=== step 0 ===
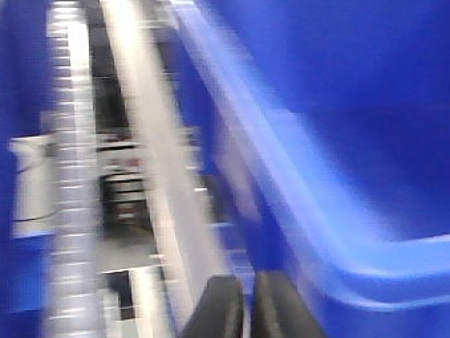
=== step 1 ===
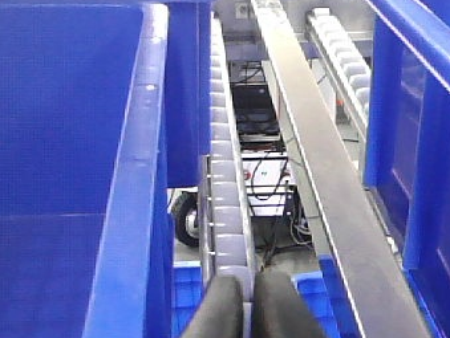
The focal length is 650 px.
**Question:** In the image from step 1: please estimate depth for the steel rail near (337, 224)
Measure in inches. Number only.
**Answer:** 15.3

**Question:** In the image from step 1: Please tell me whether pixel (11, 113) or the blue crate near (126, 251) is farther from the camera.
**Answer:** pixel (11, 113)

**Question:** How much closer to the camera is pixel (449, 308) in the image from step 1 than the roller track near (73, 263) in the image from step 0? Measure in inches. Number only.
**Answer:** 5.6

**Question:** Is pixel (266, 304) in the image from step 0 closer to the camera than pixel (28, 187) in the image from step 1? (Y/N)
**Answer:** Y.

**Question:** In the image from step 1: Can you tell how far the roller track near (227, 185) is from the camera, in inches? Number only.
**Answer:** 21.9

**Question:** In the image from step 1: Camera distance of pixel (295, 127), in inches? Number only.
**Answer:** 19.6

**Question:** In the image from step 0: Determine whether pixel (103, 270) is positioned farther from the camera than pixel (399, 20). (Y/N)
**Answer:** N.

